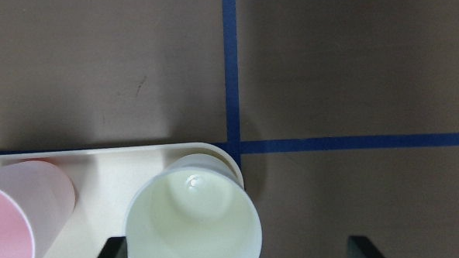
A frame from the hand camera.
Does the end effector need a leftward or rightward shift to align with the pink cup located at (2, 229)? Left
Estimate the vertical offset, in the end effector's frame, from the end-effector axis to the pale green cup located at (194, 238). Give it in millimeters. Down: 46 mm
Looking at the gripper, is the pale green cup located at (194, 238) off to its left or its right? Left
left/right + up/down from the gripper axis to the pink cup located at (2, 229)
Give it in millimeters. Left: 164 mm and down: 36 mm
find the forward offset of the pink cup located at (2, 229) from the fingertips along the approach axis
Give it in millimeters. Approx. 93 mm
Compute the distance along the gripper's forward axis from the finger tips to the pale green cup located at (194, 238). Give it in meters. Approx. 0.102 m
